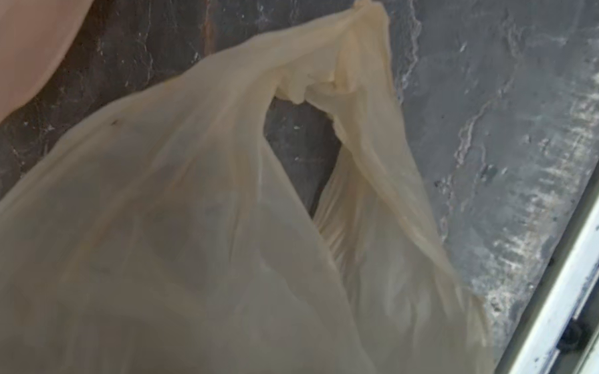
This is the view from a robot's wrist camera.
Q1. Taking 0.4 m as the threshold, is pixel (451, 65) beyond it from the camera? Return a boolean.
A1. False

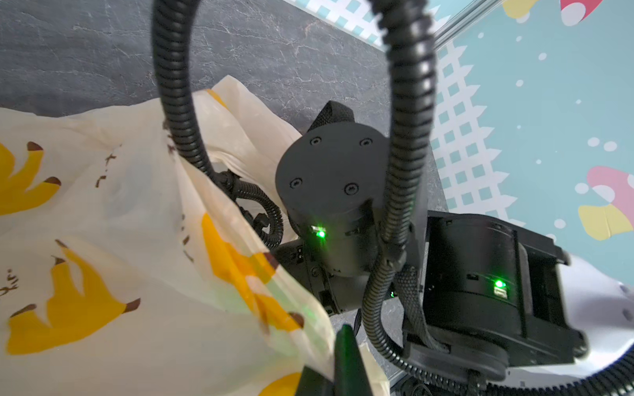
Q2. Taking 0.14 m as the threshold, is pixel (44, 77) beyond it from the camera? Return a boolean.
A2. True

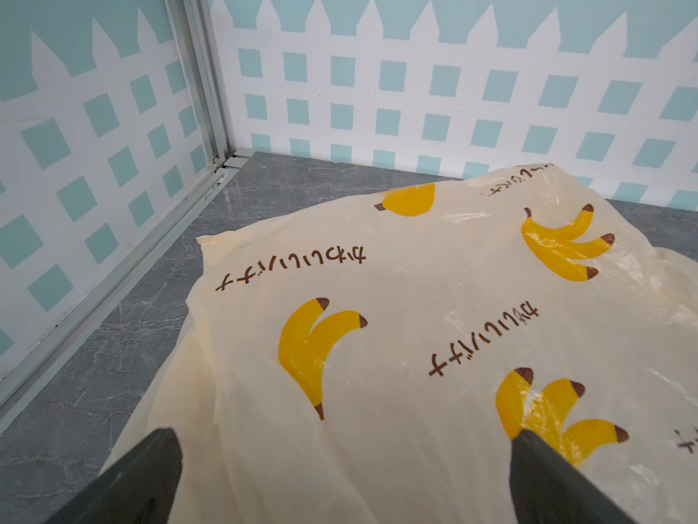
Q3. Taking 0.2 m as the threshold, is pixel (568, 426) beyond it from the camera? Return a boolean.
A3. False

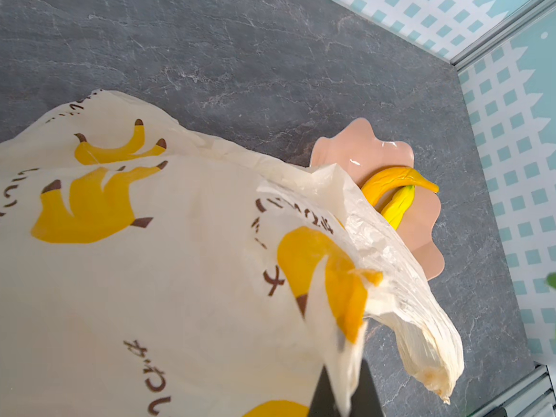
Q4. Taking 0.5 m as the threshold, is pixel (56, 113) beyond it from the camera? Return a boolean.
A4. False

